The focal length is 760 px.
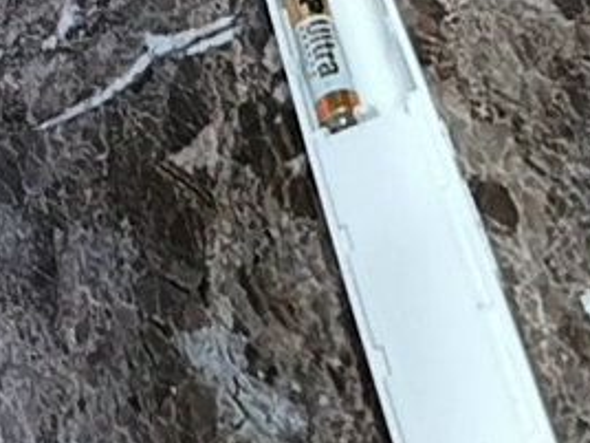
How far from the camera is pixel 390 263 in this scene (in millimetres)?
147

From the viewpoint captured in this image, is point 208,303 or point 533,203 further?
point 208,303

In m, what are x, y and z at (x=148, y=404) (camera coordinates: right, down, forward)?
(-0.038, 0.045, 0.185)

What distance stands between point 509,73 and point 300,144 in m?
0.055

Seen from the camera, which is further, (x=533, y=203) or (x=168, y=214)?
(x=168, y=214)

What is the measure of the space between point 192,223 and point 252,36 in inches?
2.15

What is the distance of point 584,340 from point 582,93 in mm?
58

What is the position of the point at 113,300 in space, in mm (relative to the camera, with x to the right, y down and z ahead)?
(-49, 21, 198)

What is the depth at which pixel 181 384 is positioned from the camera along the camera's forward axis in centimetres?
18.3

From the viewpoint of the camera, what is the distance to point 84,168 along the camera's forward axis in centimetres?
21.5

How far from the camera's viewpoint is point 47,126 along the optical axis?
22.7 cm

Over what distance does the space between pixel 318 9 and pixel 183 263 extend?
0.234 ft

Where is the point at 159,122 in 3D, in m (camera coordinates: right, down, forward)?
(-0.038, -0.028, 0.210)

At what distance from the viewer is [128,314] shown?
0.195 meters

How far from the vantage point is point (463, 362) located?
13.6 cm

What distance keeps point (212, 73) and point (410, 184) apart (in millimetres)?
81

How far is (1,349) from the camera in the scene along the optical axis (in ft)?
0.685

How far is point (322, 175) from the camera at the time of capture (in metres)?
0.159

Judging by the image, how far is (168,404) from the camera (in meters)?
0.183

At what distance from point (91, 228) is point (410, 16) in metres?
0.104
